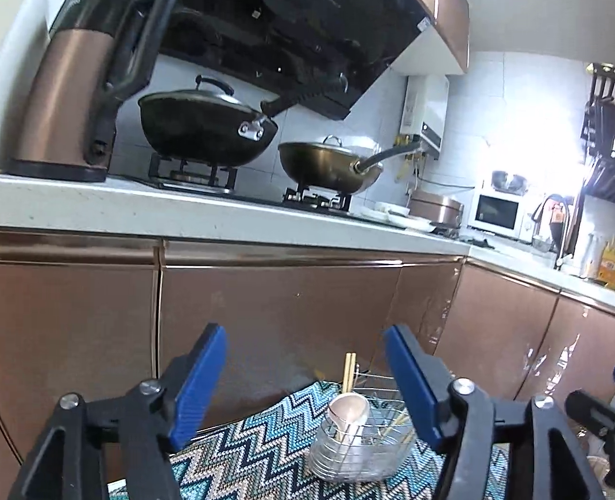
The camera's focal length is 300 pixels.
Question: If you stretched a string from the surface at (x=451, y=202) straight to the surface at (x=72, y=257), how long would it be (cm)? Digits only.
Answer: 158.3

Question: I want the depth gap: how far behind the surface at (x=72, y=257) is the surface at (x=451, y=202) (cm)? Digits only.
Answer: 119.9

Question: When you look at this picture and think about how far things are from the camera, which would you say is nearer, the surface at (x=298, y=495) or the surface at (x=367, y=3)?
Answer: surface at (x=298, y=495)

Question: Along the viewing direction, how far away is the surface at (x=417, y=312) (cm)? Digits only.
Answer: 87.8

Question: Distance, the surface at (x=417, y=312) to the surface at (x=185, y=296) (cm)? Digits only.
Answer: 74.4

